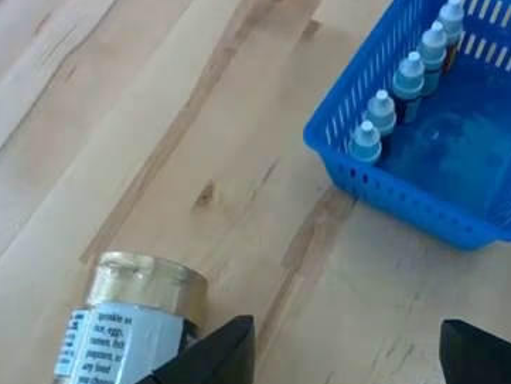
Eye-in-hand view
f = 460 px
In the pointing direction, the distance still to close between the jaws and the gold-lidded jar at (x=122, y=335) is 7cm.
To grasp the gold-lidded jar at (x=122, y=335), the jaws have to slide left.
